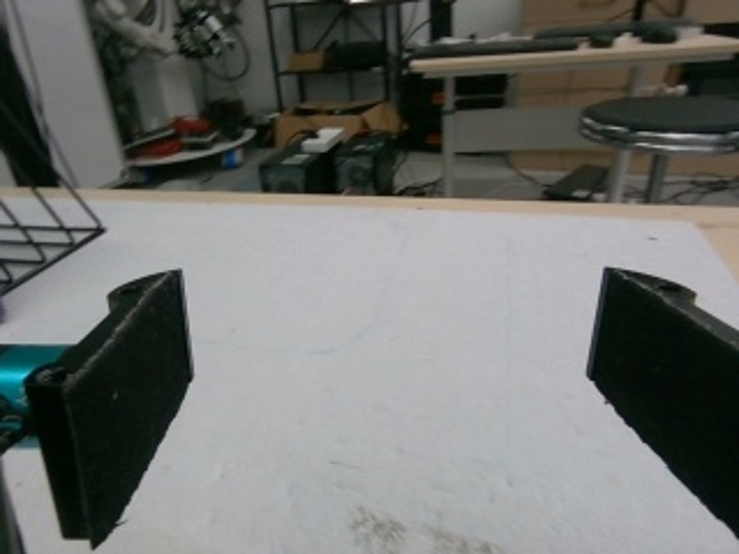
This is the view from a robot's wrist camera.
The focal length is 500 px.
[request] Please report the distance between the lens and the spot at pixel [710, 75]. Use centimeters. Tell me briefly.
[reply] 210 cm or so.
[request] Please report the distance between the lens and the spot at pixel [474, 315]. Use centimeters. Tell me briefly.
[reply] 28 cm or so.
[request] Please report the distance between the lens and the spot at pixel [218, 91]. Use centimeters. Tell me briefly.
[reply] 334 cm or so.
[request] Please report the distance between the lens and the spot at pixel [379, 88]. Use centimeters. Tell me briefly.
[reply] 310 cm or so.
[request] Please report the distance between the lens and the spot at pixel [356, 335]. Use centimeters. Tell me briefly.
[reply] 27 cm or so.
